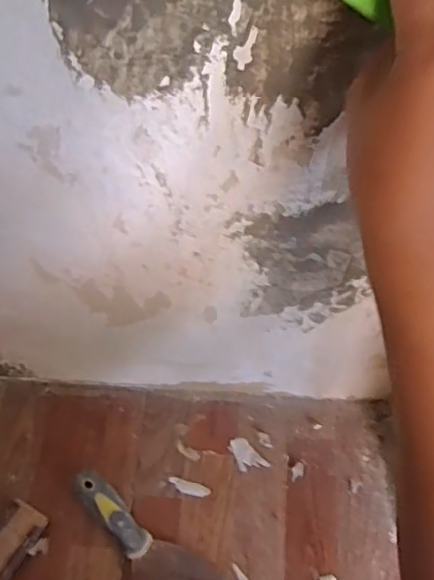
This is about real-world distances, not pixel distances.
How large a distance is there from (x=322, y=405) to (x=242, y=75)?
483 millimetres

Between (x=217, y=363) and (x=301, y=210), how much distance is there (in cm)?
27.0

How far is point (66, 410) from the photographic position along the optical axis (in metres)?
0.700

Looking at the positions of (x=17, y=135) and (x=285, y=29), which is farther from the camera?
(x=17, y=135)

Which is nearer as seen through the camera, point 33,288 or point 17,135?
point 17,135

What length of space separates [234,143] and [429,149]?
156 millimetres

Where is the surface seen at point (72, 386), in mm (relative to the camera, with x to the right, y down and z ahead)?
(-179, 120, 731)

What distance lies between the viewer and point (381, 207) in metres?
0.266

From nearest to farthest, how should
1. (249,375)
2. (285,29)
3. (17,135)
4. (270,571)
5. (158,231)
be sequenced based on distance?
(285,29) → (17,135) → (158,231) → (270,571) → (249,375)

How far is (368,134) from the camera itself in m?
0.261

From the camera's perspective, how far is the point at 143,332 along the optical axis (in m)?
0.607

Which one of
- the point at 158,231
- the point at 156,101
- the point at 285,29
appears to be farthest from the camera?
the point at 158,231

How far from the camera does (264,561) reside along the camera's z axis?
0.616 m

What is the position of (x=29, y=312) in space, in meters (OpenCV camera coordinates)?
(-0.192, 0.024, 0.611)

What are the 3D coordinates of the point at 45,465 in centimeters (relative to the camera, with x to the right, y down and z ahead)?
(-19.5, 20.0, 67.0)

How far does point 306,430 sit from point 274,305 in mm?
233

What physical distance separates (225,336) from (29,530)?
0.296 m

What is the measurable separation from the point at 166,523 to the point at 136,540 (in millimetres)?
37

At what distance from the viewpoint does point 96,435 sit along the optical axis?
2.260 feet

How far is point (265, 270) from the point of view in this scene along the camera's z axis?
1.597 ft

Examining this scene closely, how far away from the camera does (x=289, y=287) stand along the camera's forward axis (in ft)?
1.672

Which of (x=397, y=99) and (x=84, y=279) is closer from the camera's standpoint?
(x=397, y=99)

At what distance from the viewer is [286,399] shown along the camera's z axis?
2.336 ft
